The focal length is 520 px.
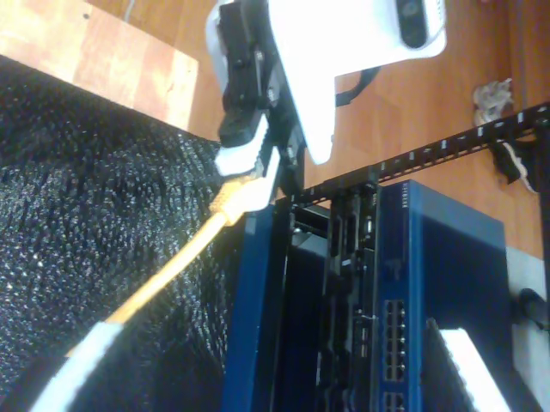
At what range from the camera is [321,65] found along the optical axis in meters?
0.30

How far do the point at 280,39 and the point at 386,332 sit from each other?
41.7cm

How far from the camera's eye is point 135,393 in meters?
0.59

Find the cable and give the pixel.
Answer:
(173,274)

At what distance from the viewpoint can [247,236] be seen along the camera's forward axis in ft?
2.52

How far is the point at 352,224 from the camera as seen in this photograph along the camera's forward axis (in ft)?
2.19

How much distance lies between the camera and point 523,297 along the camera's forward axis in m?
0.78

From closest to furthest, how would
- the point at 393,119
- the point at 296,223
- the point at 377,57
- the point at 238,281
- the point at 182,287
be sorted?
the point at 377,57 → the point at 182,287 → the point at 238,281 → the point at 296,223 → the point at 393,119

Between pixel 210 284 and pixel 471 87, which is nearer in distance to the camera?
pixel 210 284

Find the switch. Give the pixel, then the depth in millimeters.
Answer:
[448, 283], 619 millimeters

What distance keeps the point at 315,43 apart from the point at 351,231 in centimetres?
40.0

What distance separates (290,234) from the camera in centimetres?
79.5

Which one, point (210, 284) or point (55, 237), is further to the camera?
point (210, 284)

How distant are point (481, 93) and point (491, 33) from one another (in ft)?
1.70

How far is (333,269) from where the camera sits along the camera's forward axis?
66.8 cm

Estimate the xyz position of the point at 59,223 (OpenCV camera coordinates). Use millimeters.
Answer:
(-239, 21, 570)

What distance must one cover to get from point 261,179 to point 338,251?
1.459ft

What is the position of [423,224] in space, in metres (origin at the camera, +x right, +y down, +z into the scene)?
(0.165, 0.024, 0.612)

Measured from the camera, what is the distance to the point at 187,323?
2.129ft
